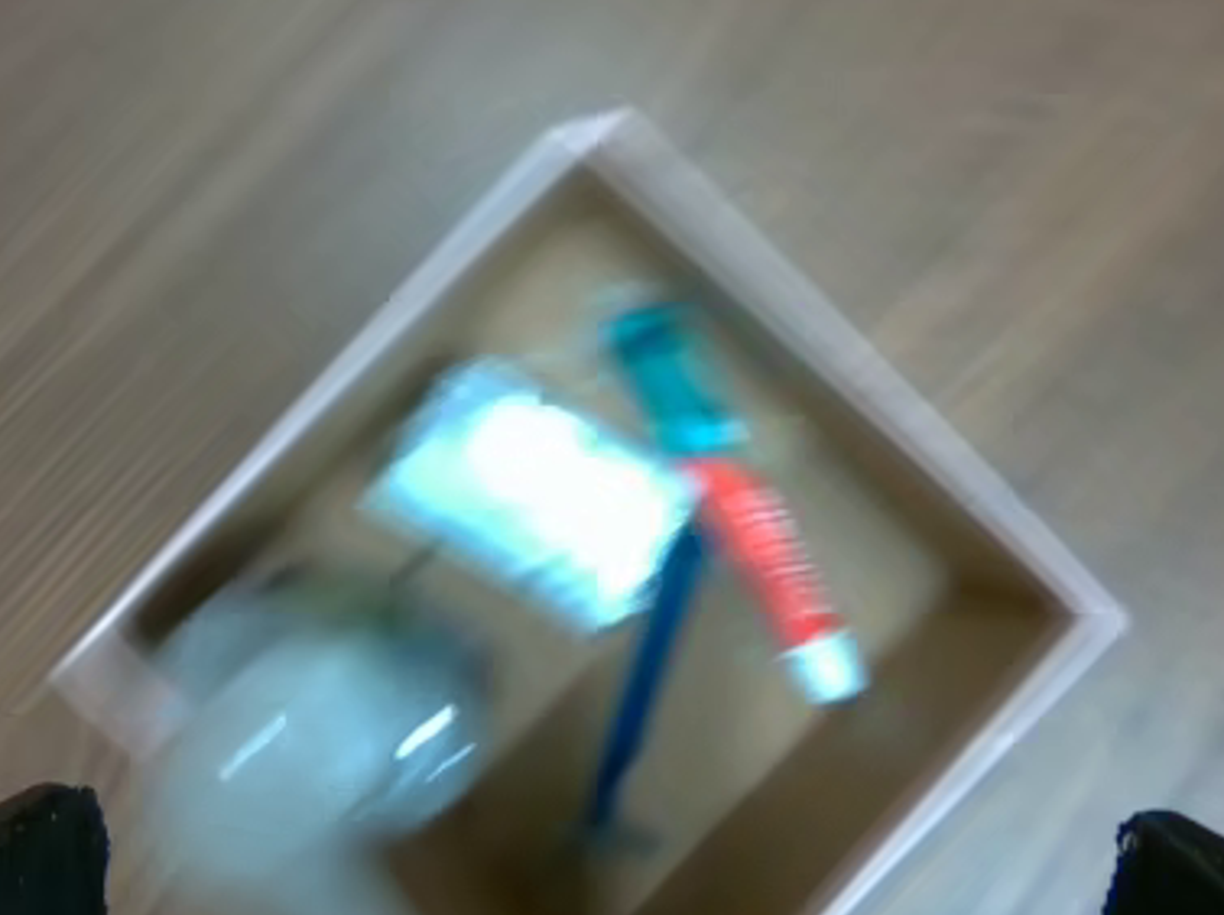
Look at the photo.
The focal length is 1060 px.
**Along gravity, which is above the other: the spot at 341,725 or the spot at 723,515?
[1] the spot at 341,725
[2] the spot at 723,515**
1

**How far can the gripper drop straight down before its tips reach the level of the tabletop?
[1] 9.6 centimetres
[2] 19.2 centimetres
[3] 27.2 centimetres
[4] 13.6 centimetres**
3

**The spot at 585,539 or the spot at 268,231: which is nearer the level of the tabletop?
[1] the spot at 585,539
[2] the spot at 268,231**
2

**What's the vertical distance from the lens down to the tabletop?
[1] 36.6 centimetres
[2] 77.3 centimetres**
1

